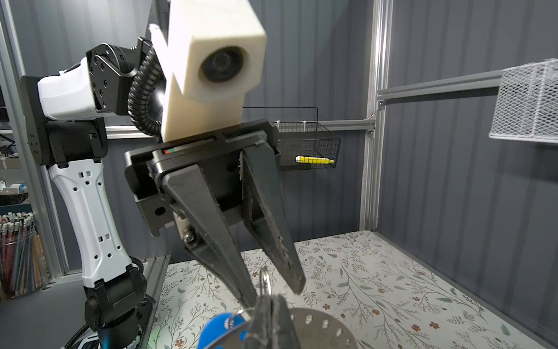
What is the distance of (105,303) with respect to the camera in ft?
1.213

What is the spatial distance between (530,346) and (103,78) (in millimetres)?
783

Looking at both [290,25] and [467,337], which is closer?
[467,337]

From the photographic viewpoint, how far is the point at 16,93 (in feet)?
1.771

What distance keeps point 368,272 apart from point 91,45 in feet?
3.040

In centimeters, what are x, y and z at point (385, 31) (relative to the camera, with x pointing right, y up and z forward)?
(34.9, 44.3, 77.9)

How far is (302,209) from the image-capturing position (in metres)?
0.845

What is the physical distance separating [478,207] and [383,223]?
0.341 m

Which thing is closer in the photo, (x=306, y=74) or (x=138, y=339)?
(x=138, y=339)

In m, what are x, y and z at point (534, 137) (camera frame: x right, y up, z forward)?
(0.387, 0.052, 0.365)

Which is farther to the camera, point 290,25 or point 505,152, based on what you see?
point 290,25

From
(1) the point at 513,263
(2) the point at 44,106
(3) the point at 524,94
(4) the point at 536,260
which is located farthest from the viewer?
(1) the point at 513,263

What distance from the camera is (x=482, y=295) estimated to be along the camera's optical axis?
0.571 metres

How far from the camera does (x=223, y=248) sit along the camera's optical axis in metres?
0.117

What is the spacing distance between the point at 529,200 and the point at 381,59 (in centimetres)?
54.5

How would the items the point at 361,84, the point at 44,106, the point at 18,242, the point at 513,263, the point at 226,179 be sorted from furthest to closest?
the point at 361,84 > the point at 18,242 > the point at 513,263 > the point at 44,106 > the point at 226,179

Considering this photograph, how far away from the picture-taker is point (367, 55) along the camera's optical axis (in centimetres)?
80.7

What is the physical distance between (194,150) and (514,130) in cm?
49.8

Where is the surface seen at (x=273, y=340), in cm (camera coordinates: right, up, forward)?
(-0.2, -4.6, 6.8)

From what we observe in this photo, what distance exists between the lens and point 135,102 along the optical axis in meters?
0.203

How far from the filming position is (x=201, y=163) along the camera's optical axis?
0.140m

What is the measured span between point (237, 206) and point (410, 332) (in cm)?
48.5

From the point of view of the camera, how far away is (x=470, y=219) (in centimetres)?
58.0
